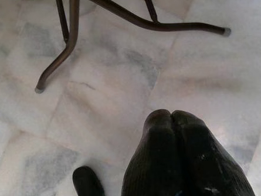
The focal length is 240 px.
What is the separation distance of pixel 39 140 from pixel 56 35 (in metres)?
0.368

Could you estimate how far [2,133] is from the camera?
810 mm

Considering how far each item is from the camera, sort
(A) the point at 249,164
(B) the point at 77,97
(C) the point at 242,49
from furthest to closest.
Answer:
(B) the point at 77,97 → (C) the point at 242,49 → (A) the point at 249,164

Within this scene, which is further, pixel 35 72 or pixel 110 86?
pixel 35 72

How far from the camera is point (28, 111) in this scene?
2.639 feet

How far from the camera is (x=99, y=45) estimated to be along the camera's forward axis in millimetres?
794

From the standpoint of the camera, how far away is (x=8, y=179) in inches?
30.02

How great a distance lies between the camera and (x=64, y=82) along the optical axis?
0.794 metres

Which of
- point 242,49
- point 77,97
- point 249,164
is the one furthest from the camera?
point 77,97

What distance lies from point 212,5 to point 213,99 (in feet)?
1.005

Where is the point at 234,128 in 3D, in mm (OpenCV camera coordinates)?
(288, 86, 634)

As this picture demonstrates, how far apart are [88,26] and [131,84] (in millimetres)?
268

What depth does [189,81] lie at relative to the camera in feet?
2.267

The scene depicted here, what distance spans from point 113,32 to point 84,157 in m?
0.411

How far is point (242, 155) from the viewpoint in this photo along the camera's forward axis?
24.13 inches

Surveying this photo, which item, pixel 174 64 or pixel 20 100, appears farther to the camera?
pixel 20 100

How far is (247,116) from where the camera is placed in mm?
633

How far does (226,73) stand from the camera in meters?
0.673

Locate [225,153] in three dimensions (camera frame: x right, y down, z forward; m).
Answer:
(0.029, 0.017, 0.069)

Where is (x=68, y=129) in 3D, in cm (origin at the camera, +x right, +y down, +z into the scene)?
(-19.2, 9.8, 74.9)

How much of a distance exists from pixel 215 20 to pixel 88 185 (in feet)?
2.024

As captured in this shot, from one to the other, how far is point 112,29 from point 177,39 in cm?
22.3

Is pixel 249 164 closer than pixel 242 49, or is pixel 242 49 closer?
pixel 249 164
